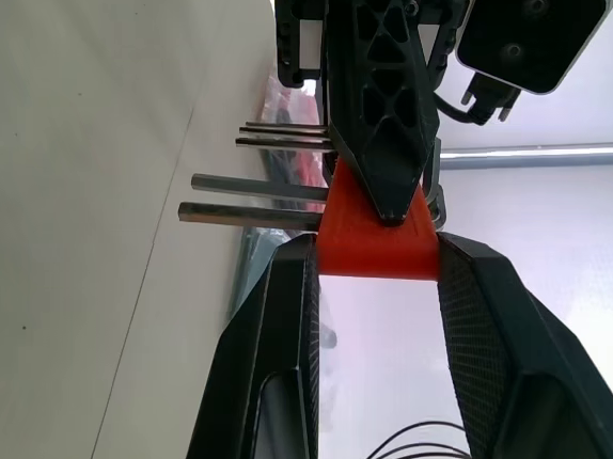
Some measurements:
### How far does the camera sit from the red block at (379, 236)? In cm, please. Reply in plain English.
From the viewpoint of this photo, the red block at (379, 236) is 9.2 cm away.

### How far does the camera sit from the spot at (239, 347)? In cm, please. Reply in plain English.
From the viewpoint of this photo, the spot at (239, 347) is 6.4 cm away.

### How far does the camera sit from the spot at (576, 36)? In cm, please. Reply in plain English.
From the viewpoint of this photo, the spot at (576, 36) is 13.5 cm away.

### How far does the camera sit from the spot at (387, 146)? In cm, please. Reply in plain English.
From the viewpoint of this photo, the spot at (387, 146) is 9.9 cm away.

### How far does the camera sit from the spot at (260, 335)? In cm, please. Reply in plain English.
From the viewpoint of this photo, the spot at (260, 335) is 6.5 cm away.

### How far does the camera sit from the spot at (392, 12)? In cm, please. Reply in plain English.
From the viewpoint of this photo, the spot at (392, 12) is 11.0 cm away.

